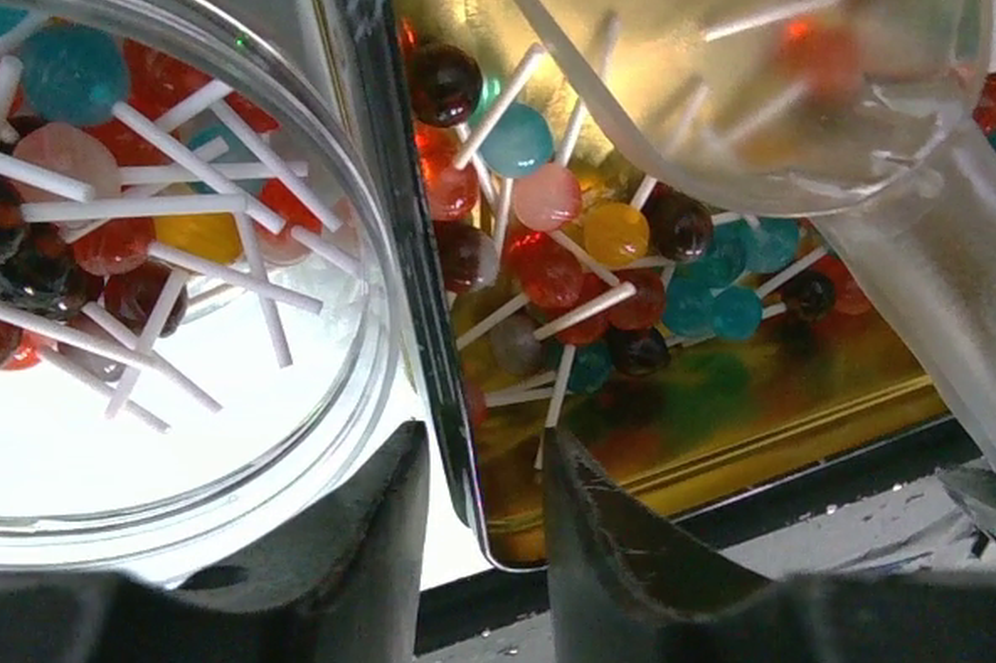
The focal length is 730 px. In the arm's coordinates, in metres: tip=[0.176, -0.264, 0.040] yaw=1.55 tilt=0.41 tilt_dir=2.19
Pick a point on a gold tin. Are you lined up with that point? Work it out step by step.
Gold tin: pixel (769, 404)
Where the gripper would land: (432, 347)
Error right in the image ≈ 0.075 m
Error up in the image ≈ -0.013 m
Image right, in the arm's axes = (cos(yaw), sin(yaw)) = (cos(1.55), sin(1.55)) = (0.021, 1.000)
Image up, in the arm's axes = (-sin(yaw), cos(yaw)) = (-1.000, 0.021)
Move = error right * image right + error up * image up = 0.075 * (0.021, 1.000) + (-0.013) * (-1.000, 0.021) = (0.015, 0.075) m
New position = tip + move = (0.176, -0.264) + (0.015, 0.075) = (0.191, -0.189) m
Length of the move = sqrt(0.015^2 + 0.075^2) = 0.076 m
Lined up (within 0.02 m)? 0.076 >= 0.02, so no
